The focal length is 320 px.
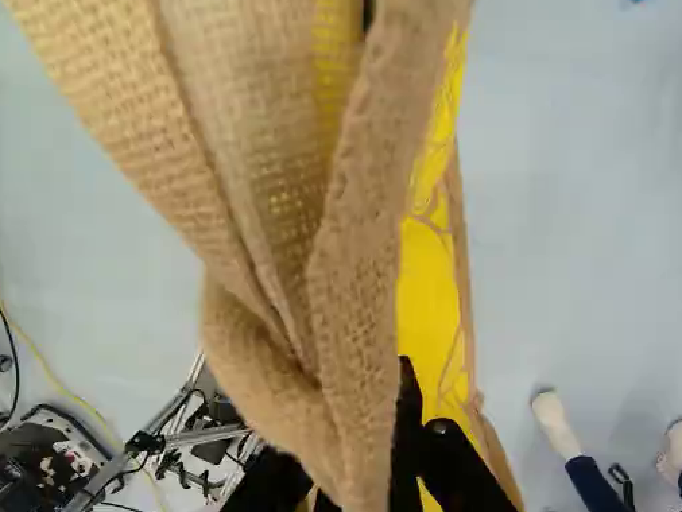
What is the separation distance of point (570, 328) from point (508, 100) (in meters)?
0.808

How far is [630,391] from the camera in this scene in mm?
1109

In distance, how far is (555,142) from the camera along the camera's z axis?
3.257ft

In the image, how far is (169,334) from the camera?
1.326 m

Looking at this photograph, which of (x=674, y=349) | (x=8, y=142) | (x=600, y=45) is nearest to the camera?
(x=600, y=45)

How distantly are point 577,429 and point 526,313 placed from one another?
582mm

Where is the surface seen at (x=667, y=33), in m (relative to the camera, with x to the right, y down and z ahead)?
(0.934, -0.642, 0.892)

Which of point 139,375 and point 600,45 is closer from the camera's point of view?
point 600,45

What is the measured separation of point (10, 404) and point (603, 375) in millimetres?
2616

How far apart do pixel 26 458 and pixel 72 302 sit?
745mm

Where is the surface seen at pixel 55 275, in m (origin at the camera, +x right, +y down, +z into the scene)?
(-1.124, 0.084, 1.346)

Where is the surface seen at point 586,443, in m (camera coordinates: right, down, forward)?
(1.021, 0.779, 1.180)

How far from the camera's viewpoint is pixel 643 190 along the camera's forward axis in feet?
3.213

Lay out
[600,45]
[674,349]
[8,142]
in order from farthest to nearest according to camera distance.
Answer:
[8,142] → [674,349] → [600,45]

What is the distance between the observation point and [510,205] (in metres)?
1.047

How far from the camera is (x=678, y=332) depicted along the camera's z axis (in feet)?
3.414

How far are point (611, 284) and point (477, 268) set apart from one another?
0.469 m

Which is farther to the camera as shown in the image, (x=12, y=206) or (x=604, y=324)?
(x=12, y=206)

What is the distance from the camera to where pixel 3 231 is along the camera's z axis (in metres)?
1.337

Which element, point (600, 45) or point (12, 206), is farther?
point (12, 206)

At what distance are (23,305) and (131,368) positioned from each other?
1.659ft

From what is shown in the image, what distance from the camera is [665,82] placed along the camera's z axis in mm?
918

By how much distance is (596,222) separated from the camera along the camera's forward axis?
1.018m
